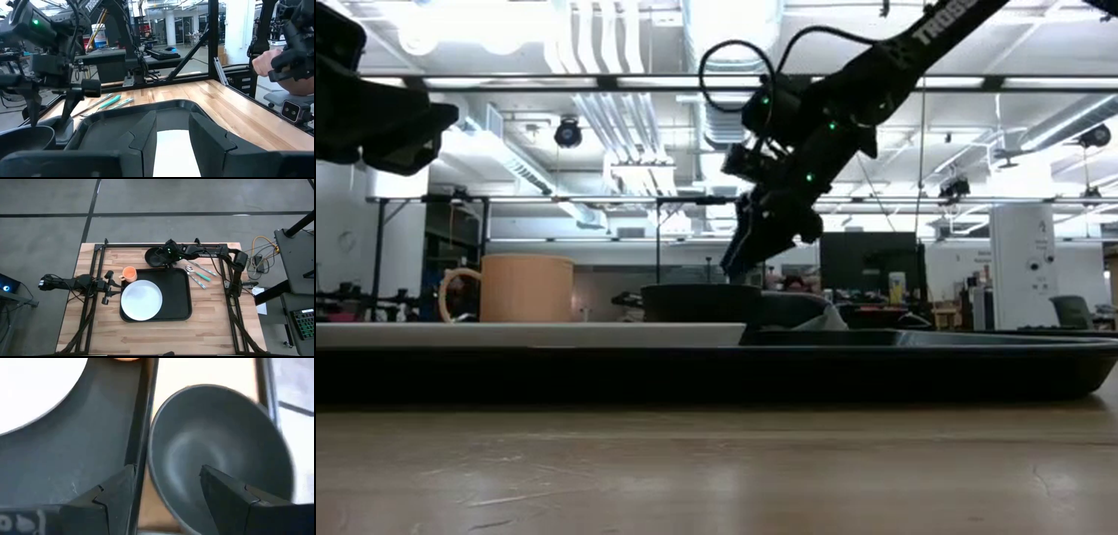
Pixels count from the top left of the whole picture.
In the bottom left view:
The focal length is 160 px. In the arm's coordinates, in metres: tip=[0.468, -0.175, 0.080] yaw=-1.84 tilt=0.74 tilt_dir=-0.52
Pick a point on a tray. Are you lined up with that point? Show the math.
Tray: at (73, 451)
Going straight down, the gripper lands at: (147, 486)
Gap right in the picture ~ -0.087 m
Gap up in the picture ~ 0.037 m
Picture right, in the arm's axes = (cos(yaw), sin(yaw)) = (cos(-1.84), sin(-1.84)) = (-0.266, -0.964)
Picture up, in the arm's axes = (-sin(yaw), cos(yaw)) = (0.964, -0.266)
Move = gap right * picture right + gap up * picture up = -0.087 * (-0.266, -0.964) + 0.037 * (0.964, -0.266) = (0.059, 0.074) m
Target = tip + move = (0.468, -0.175) + (0.059, 0.074) = (0.527, -0.101) m
Length of the move = sqrt(0.059**2 + 0.074**2) = 0.095 m
Lined up (within 0.02 m)? 0.095 >= 0.02, so no
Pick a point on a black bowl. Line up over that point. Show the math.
Black bowl: at (221, 456)
Going straight down, the gripper lands at: (147, 486)
Gap right in the picture ~ 0.090 m
Gap up in the picture ~ 0.037 m
Picture right, in the arm's axes = (cos(yaw), sin(yaw)) = (cos(-1.84), sin(-1.84)) = (-0.266, -0.964)
Picture up, in the arm's axes = (-sin(yaw), cos(yaw)) = (0.964, -0.266)
Move = gap right * picture right + gap up * picture up = 0.090 * (-0.266, -0.964) + 0.037 * (0.964, -0.266) = (0.012, -0.097) m
Target = tip + move = (0.468, -0.175) + (0.012, -0.097) = (0.480, -0.272) m
Length of the move = sqrt(0.012**2 + (-0.097)**2) = 0.098 m
Lined up to begin with (within 0.02 m)? 0.098 >= 0.02, so no
